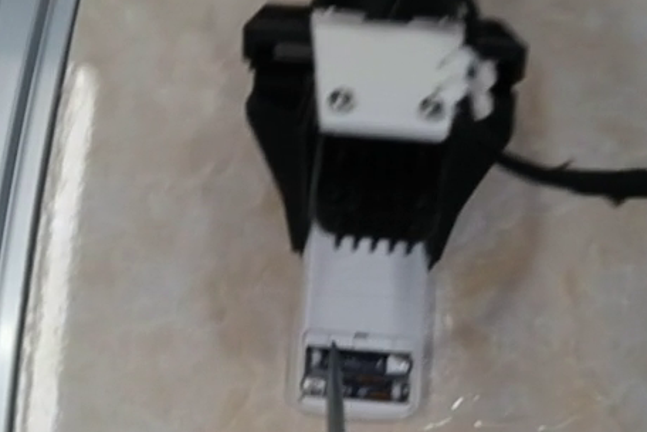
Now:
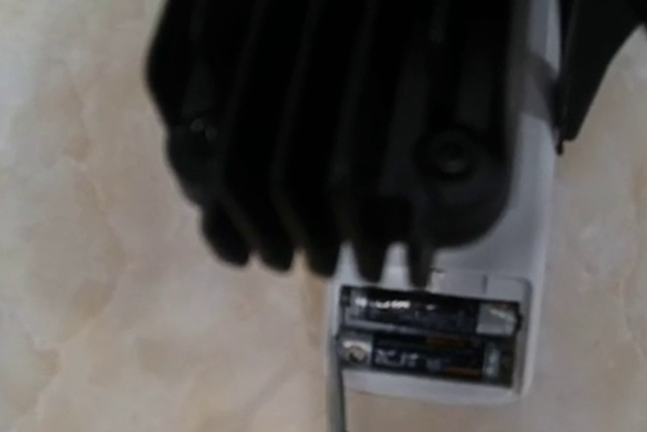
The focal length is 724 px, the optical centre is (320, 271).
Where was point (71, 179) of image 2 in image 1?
[217, 332]
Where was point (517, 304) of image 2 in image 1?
moved
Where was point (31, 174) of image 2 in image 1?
[193, 331]
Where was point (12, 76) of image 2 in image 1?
[174, 276]
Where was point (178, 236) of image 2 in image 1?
[283, 358]
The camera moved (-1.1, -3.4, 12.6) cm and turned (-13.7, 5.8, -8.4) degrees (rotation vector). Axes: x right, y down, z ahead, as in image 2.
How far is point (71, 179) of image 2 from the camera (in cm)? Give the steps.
Match in image 1: (217, 332)
Lens distortion: too large to triangulate
Estimated depth ≈ 17.9 cm
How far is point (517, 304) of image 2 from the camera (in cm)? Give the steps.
Match in image 1: it moved, so can't triangulate
Estimated depth ≈ 17.5 cm
